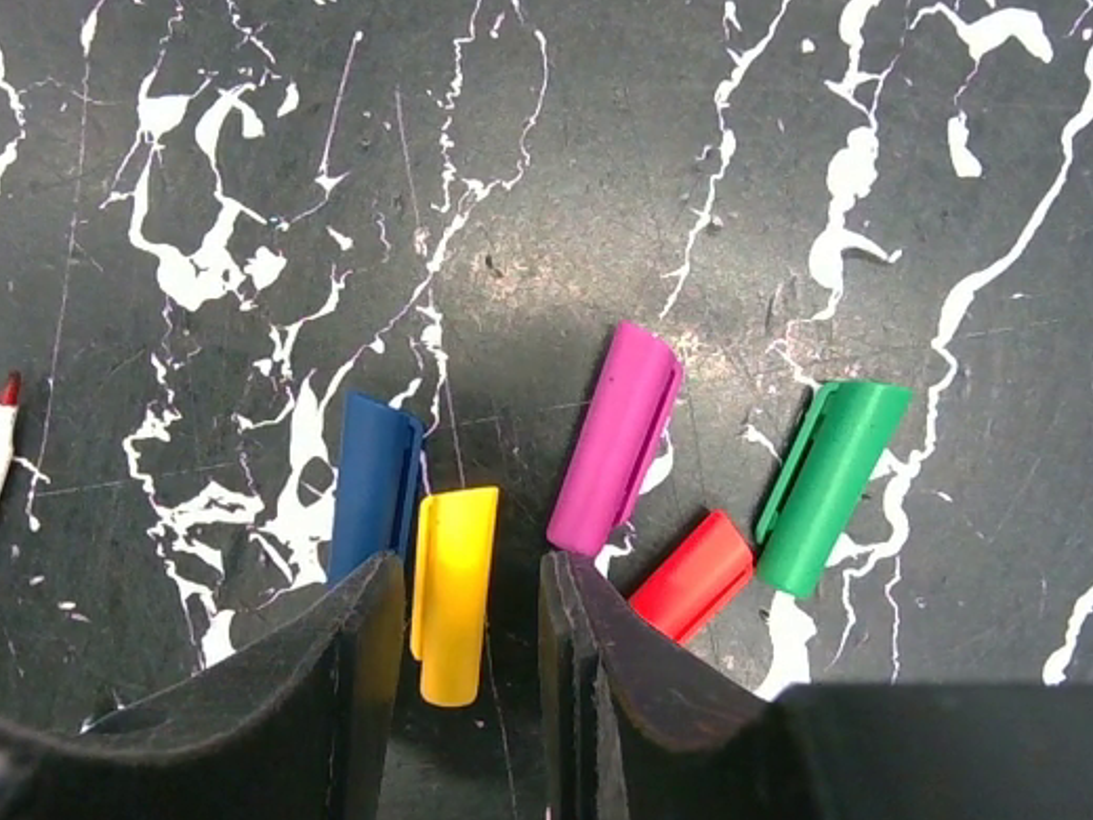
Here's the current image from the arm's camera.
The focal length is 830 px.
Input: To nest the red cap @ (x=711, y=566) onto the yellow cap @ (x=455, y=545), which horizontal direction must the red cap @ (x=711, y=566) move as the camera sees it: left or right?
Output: Left.
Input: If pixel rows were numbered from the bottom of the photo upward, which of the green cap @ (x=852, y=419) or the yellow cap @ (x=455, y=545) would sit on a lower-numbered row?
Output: The yellow cap.
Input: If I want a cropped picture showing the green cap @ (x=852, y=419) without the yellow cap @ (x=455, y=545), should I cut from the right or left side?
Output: Left.
